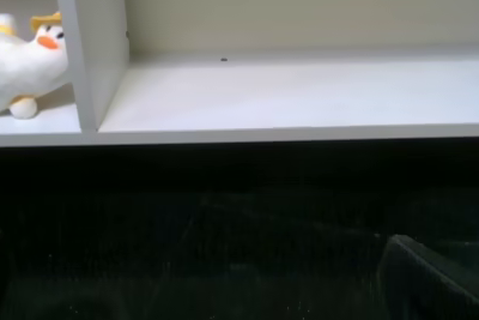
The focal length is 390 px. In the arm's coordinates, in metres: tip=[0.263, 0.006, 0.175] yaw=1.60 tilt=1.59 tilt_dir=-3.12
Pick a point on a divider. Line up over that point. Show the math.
Divider: pixel (88, 12)
Where the gripper would land: below the picture
Gap right in the picture ≈ -0.088 m
Gap up in the picture ≈ 0.239 m
Picture right, in the arm's axes = (cos(yaw), sin(yaw)) = (cos(1.60), sin(1.60)) = (-0.029, 1.000)
Picture up, in the arm's axes = (-sin(yaw), cos(yaw)) = (-1.000, -0.029)
Move = gap right × picture right + gap up × picture up = -0.088 × (-0.029, 1.000) + 0.239 × (-1.000, -0.029) = (-0.236, -0.095) m
New position = tip + move = (0.263, 0.006) + (-0.236, -0.095) = (0.027, -0.089) m
Length of the move = √((-0.236)² + (-0.095)²) = 0.254 m
Already lined up (within 0.02 m)? 0.254 ≥ 0.02, so no
